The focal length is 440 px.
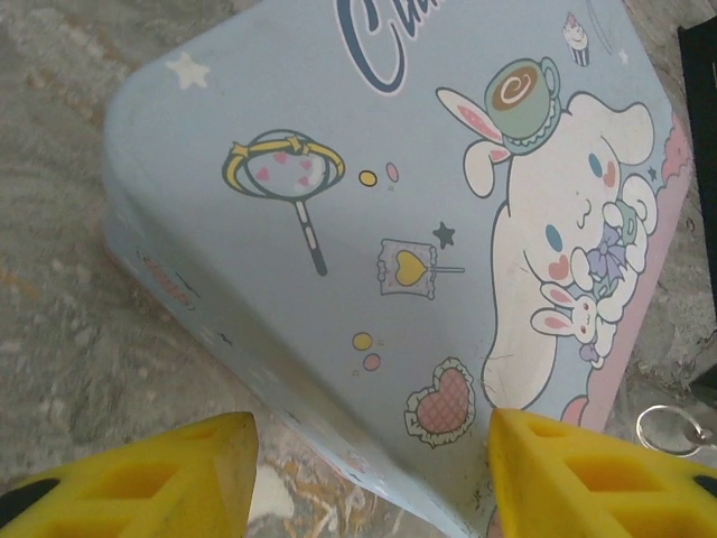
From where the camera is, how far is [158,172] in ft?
0.217

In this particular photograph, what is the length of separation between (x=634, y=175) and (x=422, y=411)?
11.5cm

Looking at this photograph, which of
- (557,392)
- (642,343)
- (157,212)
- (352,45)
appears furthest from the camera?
(642,343)

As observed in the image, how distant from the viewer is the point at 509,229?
105 mm

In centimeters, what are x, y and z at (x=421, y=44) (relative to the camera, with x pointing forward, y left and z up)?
(9.8, -1.3, 5.0)

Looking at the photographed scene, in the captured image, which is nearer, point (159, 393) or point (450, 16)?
point (450, 16)

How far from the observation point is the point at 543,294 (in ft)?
0.360

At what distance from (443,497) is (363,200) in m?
0.061

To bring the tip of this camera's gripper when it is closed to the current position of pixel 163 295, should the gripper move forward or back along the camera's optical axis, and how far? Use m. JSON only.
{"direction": "forward", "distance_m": 0.022}

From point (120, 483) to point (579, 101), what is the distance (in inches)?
5.81

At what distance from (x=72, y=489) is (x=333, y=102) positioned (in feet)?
0.247

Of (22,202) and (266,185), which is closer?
(266,185)

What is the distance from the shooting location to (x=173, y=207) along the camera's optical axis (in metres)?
0.067

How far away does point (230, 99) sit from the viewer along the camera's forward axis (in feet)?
0.241

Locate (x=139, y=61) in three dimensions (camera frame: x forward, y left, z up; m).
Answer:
(0.136, 0.070, 0.065)

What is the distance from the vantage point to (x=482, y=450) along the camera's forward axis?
92mm

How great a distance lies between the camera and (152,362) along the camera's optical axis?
127 millimetres

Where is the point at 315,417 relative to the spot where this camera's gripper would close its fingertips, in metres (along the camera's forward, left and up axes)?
(0.007, 0.012, 0.001)

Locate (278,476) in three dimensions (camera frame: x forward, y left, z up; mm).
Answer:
(143, 28, -68)

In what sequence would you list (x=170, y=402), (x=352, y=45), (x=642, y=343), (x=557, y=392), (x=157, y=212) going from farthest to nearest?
1. (x=642, y=343)
2. (x=170, y=402)
3. (x=557, y=392)
4. (x=352, y=45)
5. (x=157, y=212)

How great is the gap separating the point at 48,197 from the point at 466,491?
0.422ft

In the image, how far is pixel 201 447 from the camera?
73 millimetres

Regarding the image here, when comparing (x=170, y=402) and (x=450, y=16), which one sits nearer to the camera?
(x=450, y=16)

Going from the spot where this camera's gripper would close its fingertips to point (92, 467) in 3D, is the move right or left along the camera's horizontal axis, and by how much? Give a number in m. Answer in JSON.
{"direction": "left", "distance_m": 0.044}

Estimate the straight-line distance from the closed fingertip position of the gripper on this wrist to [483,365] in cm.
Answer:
2.8

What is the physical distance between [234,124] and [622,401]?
0.276m

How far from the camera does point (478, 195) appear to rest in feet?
0.332
